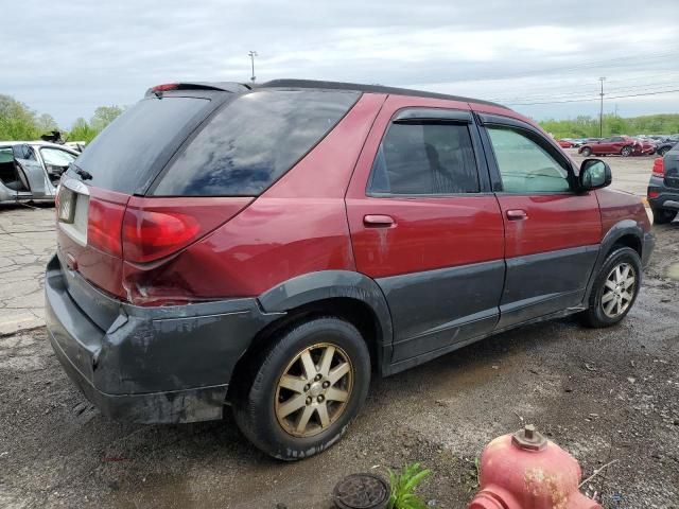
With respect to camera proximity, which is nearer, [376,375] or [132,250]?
[132,250]

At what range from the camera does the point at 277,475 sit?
8.58ft

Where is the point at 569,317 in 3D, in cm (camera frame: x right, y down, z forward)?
(192, 53, 473)

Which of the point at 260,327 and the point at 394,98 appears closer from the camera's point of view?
the point at 260,327

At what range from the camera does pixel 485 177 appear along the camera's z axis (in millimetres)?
3330

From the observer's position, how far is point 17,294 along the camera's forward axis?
211 inches

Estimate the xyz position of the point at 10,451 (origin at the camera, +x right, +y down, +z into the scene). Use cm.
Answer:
(-163, 97, 280)

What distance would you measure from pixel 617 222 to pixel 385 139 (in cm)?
230

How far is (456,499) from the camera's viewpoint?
2.44m

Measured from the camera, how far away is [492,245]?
3.28 metres

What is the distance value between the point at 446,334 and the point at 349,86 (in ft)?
4.76

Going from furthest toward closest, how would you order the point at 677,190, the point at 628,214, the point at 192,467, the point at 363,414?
1. the point at 677,190
2. the point at 628,214
3. the point at 363,414
4. the point at 192,467

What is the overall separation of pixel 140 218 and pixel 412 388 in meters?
2.03

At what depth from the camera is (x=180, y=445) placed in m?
2.87

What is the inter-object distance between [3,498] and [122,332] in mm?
986

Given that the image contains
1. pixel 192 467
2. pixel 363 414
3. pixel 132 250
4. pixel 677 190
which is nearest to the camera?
pixel 132 250

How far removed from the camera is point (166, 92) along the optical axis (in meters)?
2.89

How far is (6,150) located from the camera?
11391mm

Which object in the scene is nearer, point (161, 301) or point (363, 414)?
point (161, 301)

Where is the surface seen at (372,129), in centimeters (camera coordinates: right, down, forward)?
(17, -62, 281)

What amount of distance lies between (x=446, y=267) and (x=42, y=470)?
2.21 meters

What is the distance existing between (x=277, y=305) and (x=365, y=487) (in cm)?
85

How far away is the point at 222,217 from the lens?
2289 mm
